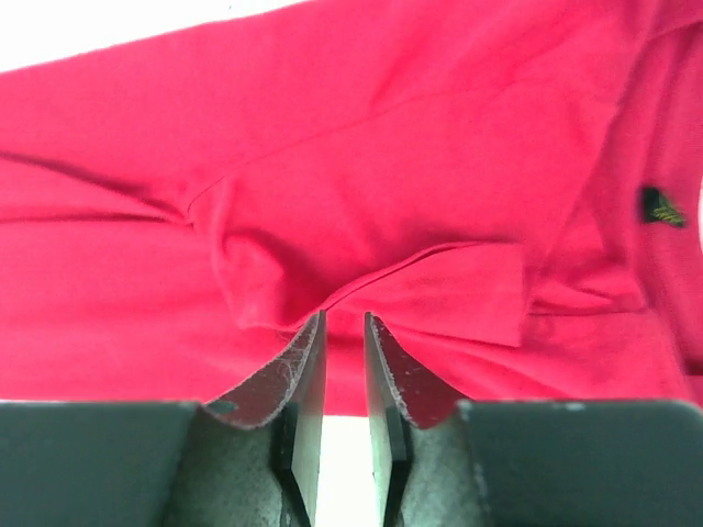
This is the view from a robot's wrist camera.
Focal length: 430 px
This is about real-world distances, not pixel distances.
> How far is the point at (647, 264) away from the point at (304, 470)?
17.8 cm
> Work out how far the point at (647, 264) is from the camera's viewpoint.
19.1 cm
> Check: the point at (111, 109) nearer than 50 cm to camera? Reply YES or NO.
YES
